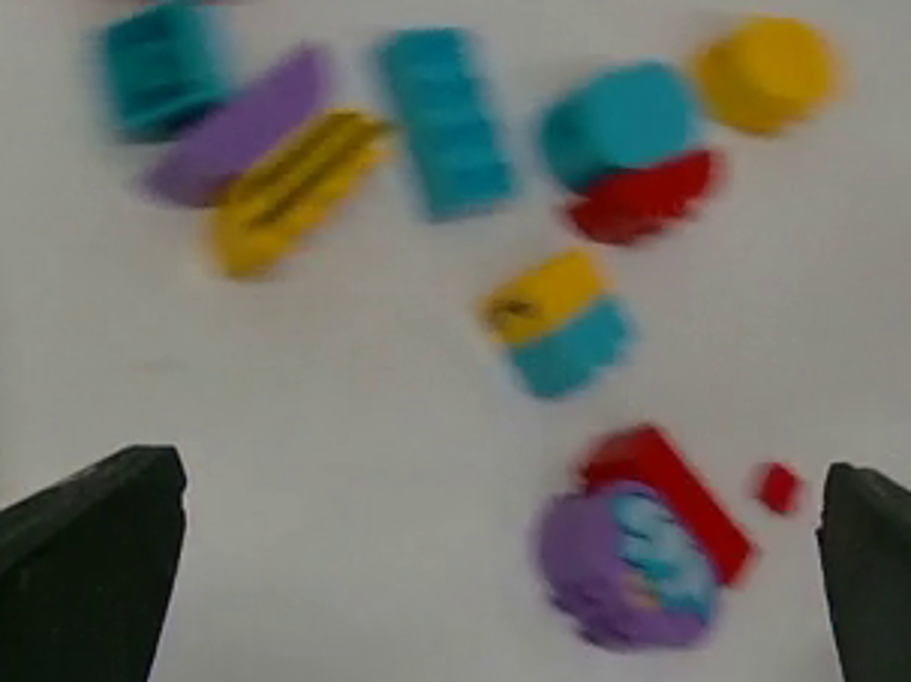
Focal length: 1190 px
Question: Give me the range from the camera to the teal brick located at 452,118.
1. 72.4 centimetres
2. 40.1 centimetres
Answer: 2. 40.1 centimetres

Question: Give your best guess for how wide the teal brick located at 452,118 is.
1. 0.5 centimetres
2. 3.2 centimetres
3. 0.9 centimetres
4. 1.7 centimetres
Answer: 2. 3.2 centimetres

